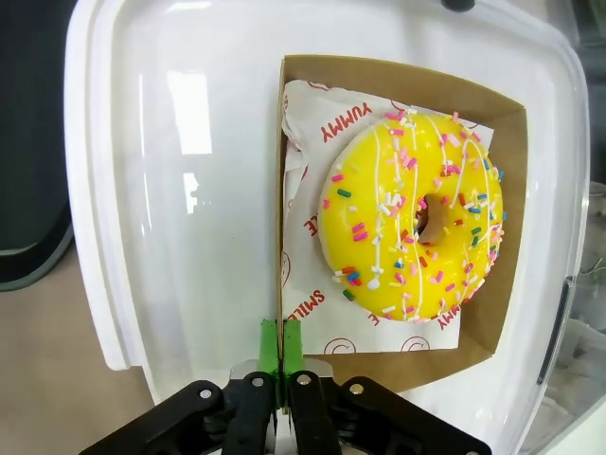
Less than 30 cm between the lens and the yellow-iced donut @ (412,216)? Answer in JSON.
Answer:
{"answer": true}
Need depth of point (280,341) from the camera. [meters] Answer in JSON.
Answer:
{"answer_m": 0.125}
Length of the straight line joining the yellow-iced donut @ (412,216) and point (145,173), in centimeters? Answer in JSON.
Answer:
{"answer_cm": 11.1}
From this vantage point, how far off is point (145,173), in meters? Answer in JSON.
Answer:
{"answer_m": 0.132}
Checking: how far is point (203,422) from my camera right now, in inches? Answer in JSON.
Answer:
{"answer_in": 3.4}
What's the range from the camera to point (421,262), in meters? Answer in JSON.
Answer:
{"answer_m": 0.135}
